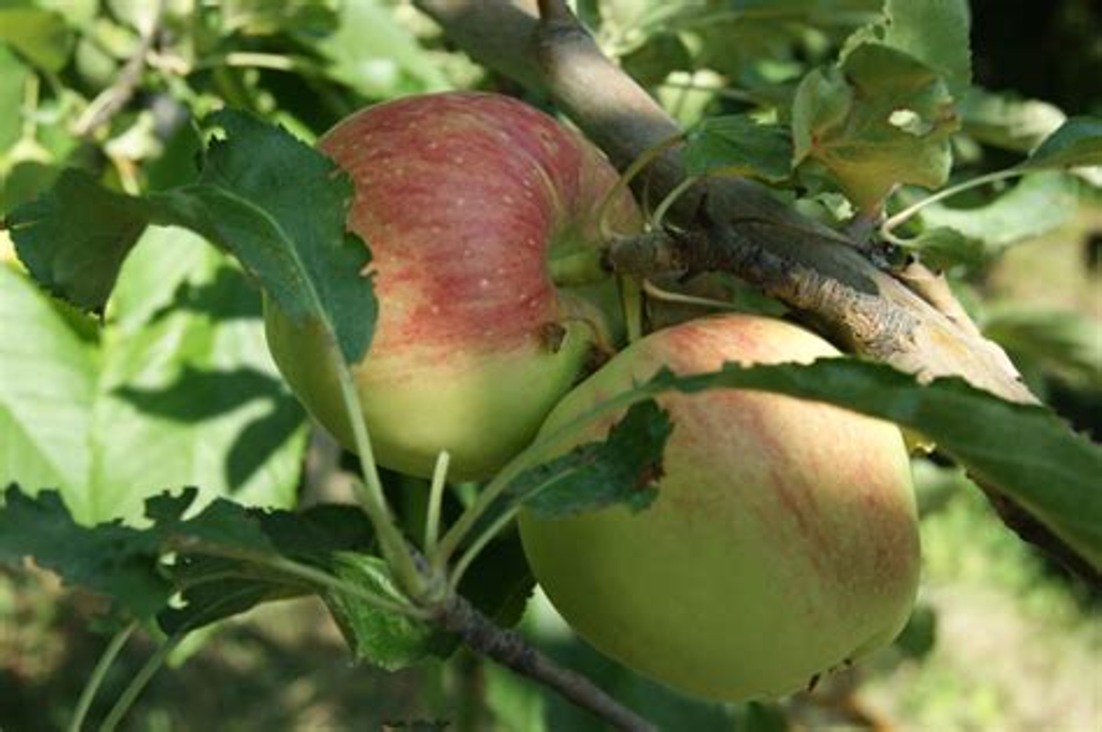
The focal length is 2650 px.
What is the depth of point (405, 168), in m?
0.540
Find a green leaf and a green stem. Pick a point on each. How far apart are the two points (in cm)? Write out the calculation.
Green leaf: pixel (249, 577), depth: about 53.1 cm
Green stem: pixel (375, 486), depth: about 49.3 cm
Gap in the image plane: about 3.4 cm
Depth gap = 53.1 - 49.3 = 3.8 cm
Total distance = sqrt(gap in the image plane^2 + depth gap^2) = sqrt(3.4^2 + 3.8^2) = 5.1 cm
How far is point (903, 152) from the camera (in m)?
0.522
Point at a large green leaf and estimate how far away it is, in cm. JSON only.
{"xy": [875, 122], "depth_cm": 51.6}
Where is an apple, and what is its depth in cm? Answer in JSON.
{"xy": [738, 526], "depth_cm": 50.6}
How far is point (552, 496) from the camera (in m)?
0.492
